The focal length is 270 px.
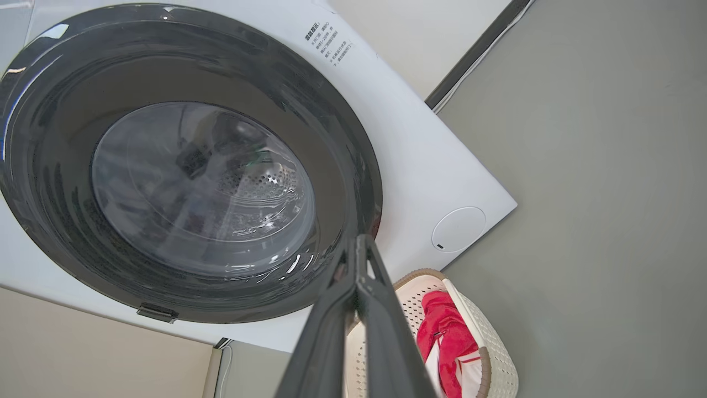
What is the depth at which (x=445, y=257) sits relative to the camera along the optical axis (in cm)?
53.0

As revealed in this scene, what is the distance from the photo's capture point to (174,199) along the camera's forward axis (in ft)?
1.341

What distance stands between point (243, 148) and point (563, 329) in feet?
1.766

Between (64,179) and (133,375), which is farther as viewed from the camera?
(133,375)

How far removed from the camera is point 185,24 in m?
0.234

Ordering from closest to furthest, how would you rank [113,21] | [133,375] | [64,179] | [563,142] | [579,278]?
[113,21]
[64,179]
[579,278]
[563,142]
[133,375]

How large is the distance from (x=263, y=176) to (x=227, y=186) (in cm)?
5.9

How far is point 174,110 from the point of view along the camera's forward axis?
326mm

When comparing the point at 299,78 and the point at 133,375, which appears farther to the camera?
the point at 133,375

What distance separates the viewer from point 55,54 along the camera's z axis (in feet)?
0.753

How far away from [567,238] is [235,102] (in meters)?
0.535

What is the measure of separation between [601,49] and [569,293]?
513 millimetres

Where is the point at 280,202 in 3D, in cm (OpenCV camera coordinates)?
(-11.6, 0.5, 43.4)

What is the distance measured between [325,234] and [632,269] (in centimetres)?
43.6

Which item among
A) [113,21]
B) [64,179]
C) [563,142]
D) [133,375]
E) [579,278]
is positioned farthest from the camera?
[133,375]

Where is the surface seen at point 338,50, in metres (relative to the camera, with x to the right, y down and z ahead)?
(-0.015, -0.167, 0.301)

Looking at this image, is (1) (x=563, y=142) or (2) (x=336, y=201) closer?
(2) (x=336, y=201)

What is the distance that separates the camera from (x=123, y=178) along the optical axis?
355 mm

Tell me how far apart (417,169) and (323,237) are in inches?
6.88

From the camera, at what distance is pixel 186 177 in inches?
15.52

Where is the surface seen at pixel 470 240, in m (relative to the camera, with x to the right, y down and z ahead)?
(0.228, 0.079, 0.515)

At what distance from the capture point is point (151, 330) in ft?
3.735

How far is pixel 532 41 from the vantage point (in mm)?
686
